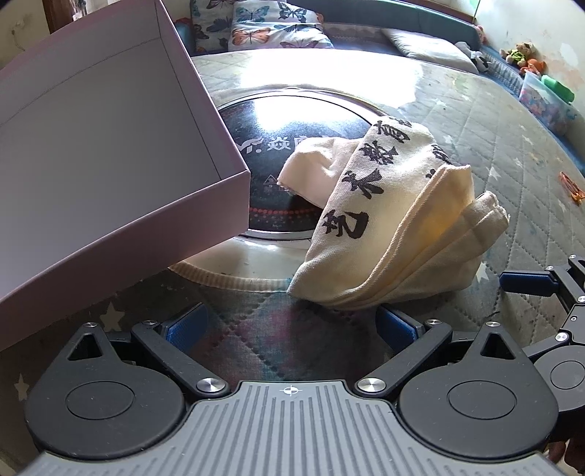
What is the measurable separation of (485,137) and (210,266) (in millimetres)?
416

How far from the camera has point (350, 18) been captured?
138.0 cm

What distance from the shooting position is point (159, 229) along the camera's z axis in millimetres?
128

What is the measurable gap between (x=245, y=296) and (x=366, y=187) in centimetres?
11.1

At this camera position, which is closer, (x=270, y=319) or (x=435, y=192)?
(x=435, y=192)

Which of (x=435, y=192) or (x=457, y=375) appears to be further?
(x=435, y=192)

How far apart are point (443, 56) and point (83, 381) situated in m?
1.965

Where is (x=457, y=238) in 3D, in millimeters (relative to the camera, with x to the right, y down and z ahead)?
(99, -2, 143)

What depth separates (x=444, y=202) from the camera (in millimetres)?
144

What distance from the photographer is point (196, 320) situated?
0.121m

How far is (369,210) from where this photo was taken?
0.541 ft

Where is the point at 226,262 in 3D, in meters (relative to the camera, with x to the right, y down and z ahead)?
(-0.050, 0.017, 0.206)

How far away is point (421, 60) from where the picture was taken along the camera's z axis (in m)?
1.274

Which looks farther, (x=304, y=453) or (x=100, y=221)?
(x=100, y=221)

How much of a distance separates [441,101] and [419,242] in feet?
1.198

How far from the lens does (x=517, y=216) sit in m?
0.233

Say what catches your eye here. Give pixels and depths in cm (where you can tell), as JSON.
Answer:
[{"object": "folded canvas shopping bag", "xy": [395, 227], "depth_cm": 15.6}, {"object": "round dark glass hotplate", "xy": [293, 121]}]

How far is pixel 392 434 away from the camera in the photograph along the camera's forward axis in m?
0.044
